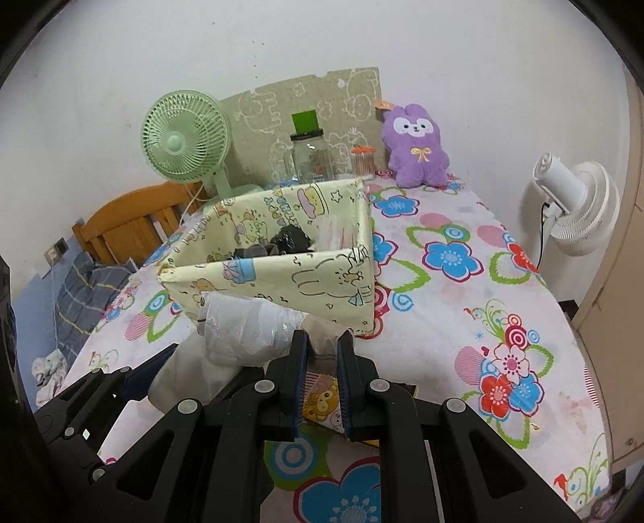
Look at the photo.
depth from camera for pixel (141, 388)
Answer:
0.110 m.
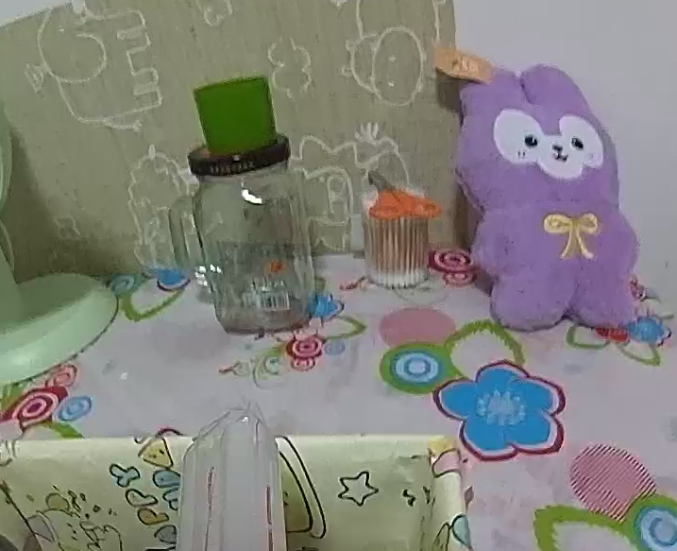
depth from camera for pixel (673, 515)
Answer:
0.260 m.
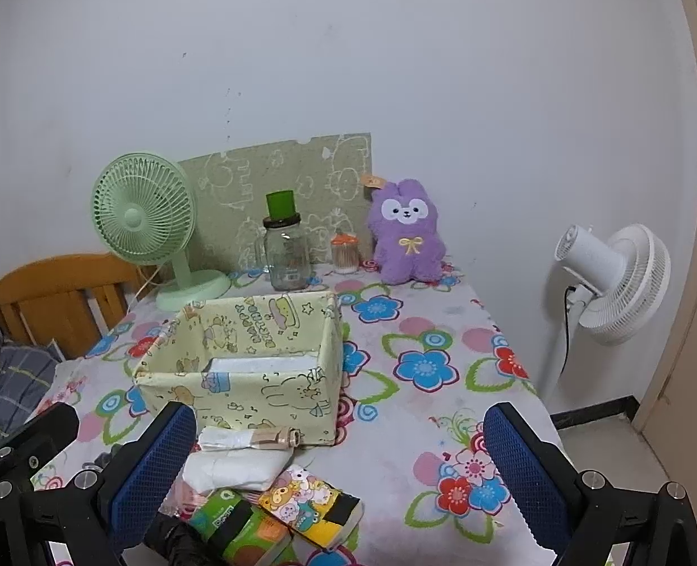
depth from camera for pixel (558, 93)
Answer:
0.619 m.
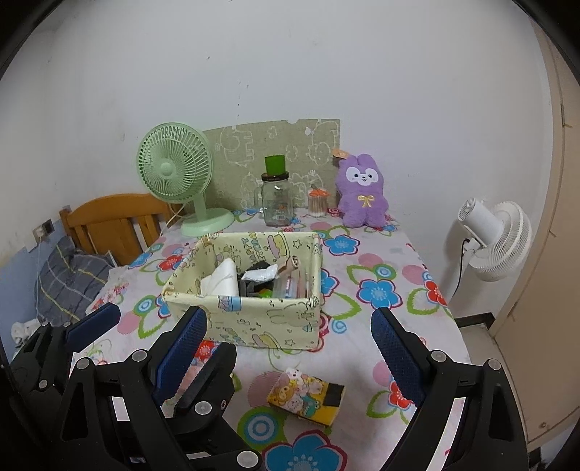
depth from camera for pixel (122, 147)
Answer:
0.638 m.
